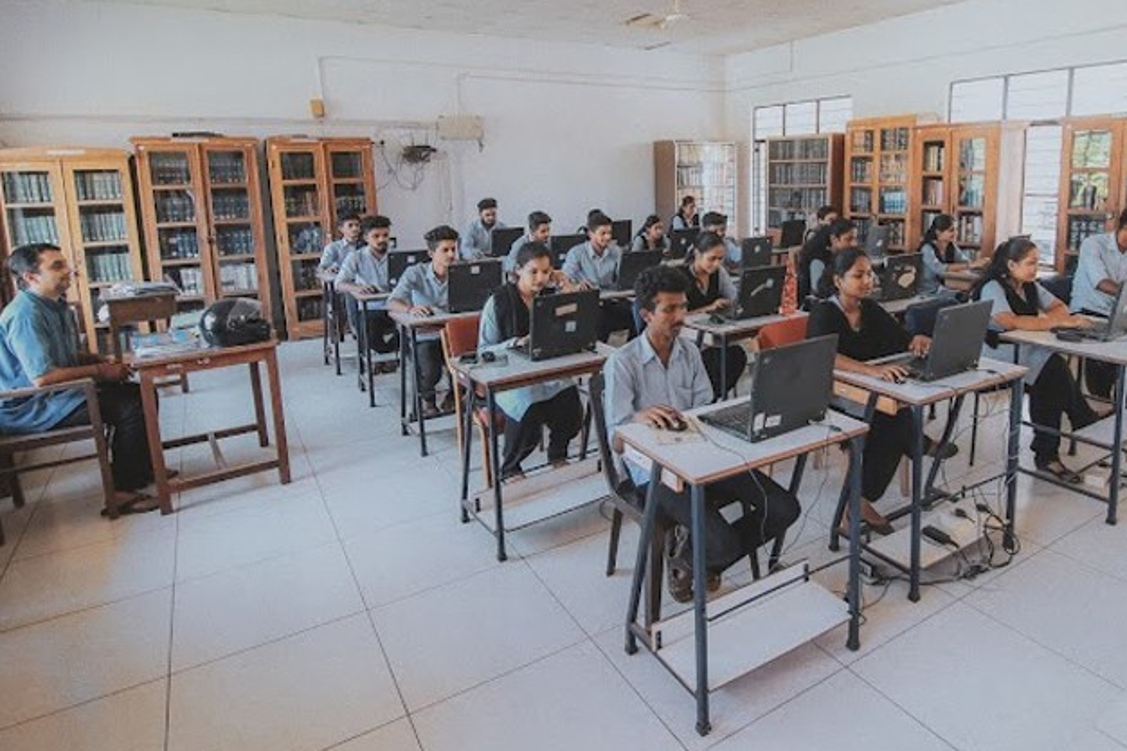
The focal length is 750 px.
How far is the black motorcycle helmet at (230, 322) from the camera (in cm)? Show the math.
Opposite edges: (197, 325), (270, 325)
Real size ≈ 36.2 cm
Size in pixels = 270 − 197 = 73 px
Depth = focal length × real size / size in pixels = 750 × 36.2 / 73 = 371.9 cm
